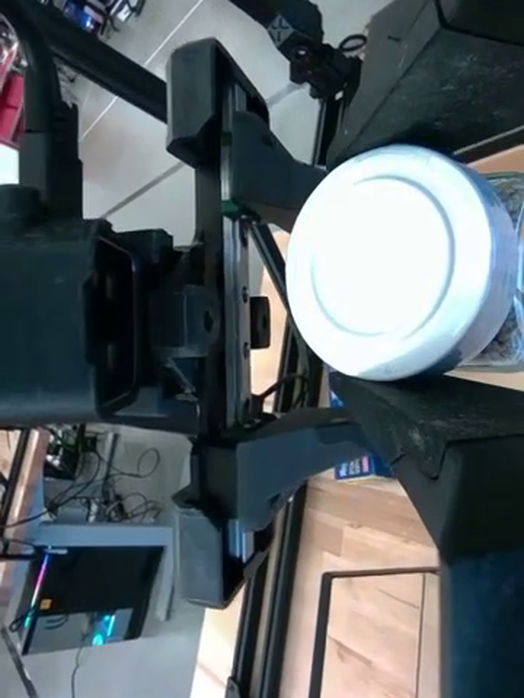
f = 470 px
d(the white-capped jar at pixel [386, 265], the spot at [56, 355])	74 millimeters
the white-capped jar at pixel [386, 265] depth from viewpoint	86 millimeters
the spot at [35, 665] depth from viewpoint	3174 millimeters
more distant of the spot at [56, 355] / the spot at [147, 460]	the spot at [147, 460]
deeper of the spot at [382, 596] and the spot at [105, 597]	the spot at [105, 597]
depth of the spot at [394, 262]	85 millimeters
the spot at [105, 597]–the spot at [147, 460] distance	698 millimeters
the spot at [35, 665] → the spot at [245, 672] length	3330 millimeters
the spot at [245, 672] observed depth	642 millimeters
